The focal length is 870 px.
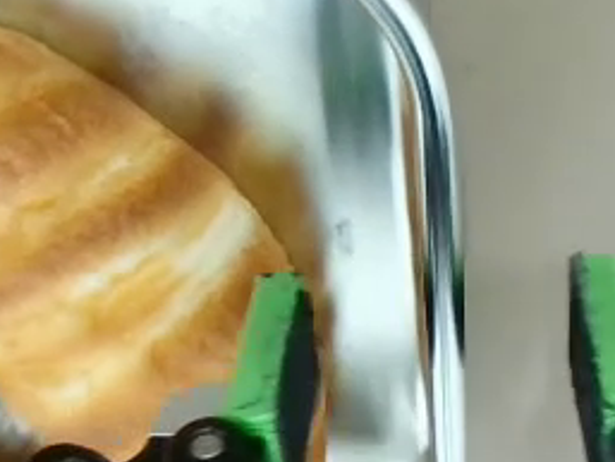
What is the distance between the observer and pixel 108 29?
16.7cm

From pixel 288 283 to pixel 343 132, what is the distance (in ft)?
0.12

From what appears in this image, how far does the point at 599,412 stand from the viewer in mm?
111

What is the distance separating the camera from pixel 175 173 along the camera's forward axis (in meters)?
0.16

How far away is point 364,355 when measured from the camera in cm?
20.9

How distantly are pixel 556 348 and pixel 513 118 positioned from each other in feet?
0.21

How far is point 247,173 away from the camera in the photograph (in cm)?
18.1

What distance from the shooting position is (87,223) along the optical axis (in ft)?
0.51

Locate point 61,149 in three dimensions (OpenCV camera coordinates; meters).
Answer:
(-0.045, -0.014, 0.155)

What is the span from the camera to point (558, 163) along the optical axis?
16.6cm

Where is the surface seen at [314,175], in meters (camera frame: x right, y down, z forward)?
(0.001, -0.011, 0.179)

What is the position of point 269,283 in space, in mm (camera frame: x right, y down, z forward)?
(-7, 9, 152)

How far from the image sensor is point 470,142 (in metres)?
0.17

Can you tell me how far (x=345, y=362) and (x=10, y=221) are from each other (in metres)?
0.09

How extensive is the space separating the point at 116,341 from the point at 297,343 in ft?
0.12

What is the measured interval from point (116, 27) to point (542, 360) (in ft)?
0.40

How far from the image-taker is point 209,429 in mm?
108
